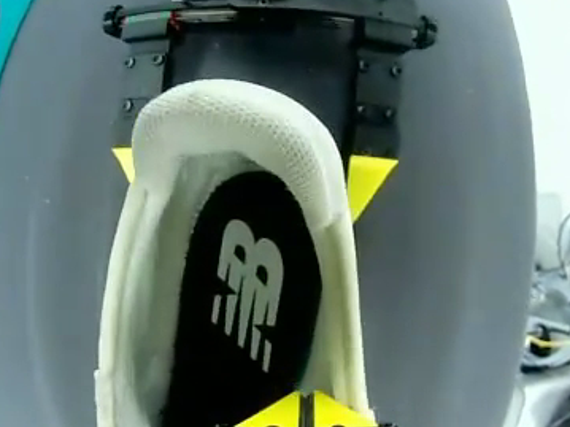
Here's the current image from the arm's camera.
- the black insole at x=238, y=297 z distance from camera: 13.3 centimetres
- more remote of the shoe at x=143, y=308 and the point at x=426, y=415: The point at x=426, y=415
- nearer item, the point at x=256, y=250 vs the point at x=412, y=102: The point at x=256, y=250
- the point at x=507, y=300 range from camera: 18.1 centimetres
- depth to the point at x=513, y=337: 18.0 centimetres
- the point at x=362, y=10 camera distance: 11.3 centimetres
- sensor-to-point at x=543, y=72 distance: 93.7 centimetres
